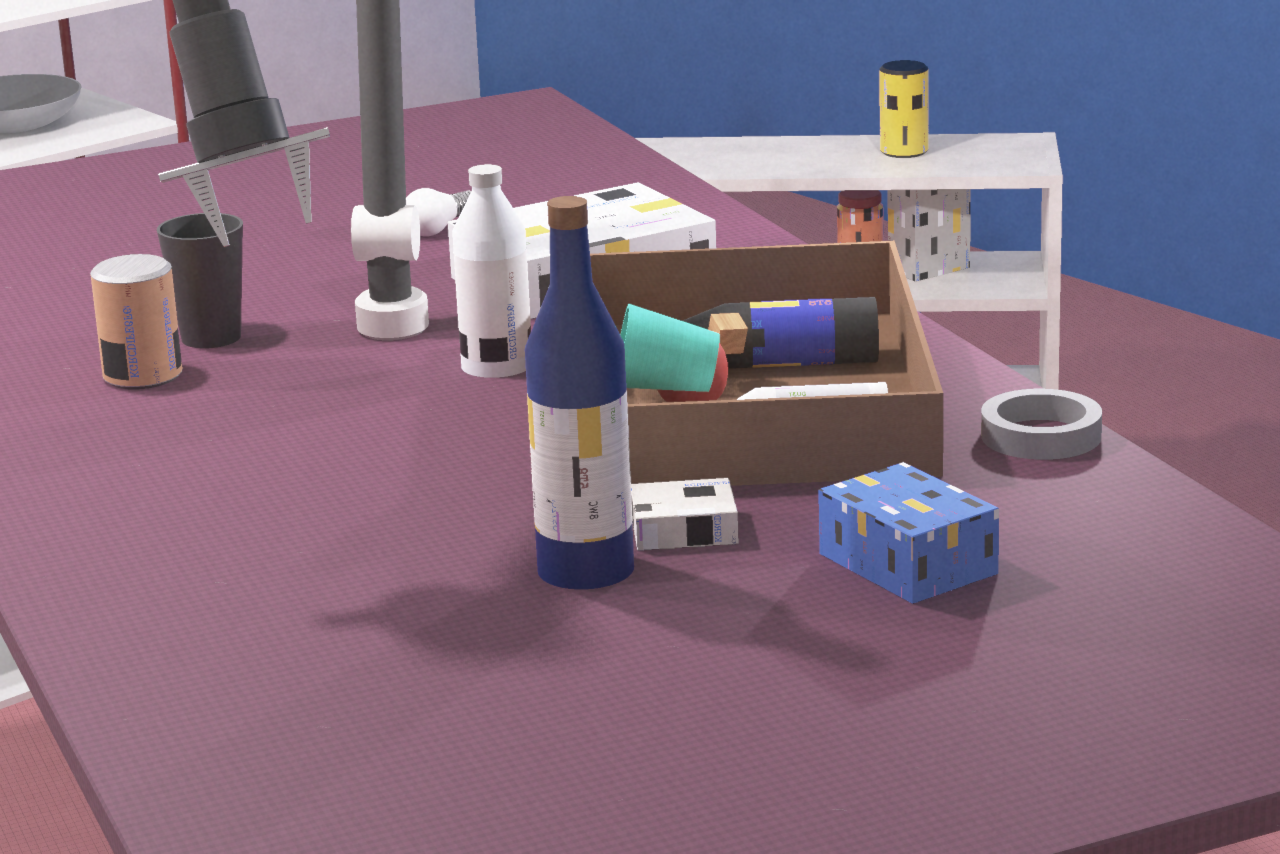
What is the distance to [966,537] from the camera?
6.980ft

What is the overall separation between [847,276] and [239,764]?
3.198 feet

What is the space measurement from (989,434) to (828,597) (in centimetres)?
32.3

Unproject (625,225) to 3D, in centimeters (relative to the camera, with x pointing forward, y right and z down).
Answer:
(280.2, -1.4, -20.1)

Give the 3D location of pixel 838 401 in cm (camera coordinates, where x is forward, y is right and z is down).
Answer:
(231.2, 16.4, -2.1)

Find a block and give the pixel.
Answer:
(729, 331)

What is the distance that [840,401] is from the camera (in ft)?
7.587

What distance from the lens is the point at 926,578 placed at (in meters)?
2.116

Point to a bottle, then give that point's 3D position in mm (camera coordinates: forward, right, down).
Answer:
(803,332), at (2547, 149, -86)

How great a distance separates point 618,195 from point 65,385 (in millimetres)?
618

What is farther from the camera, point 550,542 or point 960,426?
point 960,426

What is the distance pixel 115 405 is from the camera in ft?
8.418

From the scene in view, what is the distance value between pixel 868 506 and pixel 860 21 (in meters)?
3.716

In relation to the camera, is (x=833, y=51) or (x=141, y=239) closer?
(x=141, y=239)

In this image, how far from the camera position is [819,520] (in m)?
2.194

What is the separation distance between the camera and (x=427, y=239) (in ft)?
9.783

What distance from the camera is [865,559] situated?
84.80 inches

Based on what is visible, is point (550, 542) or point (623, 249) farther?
point (623, 249)

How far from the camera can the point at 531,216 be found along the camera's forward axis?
111.86 inches
